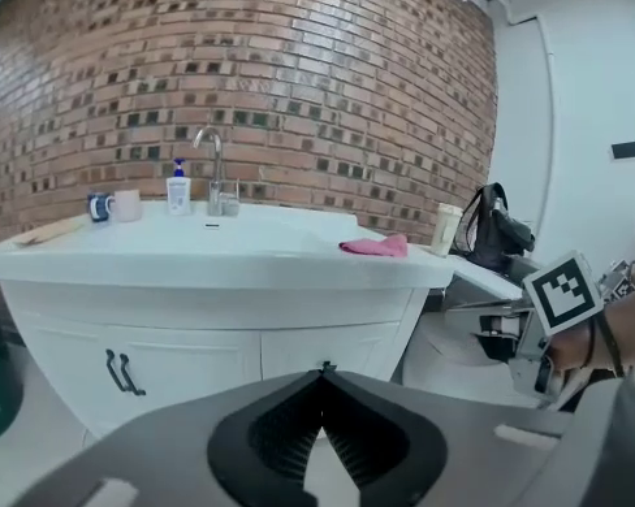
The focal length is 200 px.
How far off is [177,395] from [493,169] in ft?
5.760

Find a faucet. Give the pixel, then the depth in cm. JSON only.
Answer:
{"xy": [215, 198], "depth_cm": 58.9}

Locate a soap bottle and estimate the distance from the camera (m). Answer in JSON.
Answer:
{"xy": [176, 191], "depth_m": 0.536}

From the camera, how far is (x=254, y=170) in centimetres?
66.3

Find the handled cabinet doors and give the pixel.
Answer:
(124, 372)

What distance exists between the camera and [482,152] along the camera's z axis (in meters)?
0.920

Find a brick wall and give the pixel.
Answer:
(296, 77)

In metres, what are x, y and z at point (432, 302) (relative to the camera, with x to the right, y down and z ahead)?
(0.683, 0.277, 1.035)

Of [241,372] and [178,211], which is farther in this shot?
[178,211]

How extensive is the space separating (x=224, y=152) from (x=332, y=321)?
64.9cm

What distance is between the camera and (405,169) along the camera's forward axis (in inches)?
32.25

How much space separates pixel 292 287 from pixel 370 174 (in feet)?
2.260

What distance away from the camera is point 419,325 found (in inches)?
32.17

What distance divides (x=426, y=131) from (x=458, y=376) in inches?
41.34

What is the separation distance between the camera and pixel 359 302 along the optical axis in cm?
34.0

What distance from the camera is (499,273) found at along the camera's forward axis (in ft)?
1.875

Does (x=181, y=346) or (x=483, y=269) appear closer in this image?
(x=181, y=346)

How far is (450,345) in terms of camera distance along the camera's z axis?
2.149 ft

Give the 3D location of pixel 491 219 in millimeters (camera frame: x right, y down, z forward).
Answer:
(647, -148, 595)

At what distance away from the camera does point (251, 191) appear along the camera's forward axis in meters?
0.682

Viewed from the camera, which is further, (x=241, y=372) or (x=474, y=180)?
(x=474, y=180)
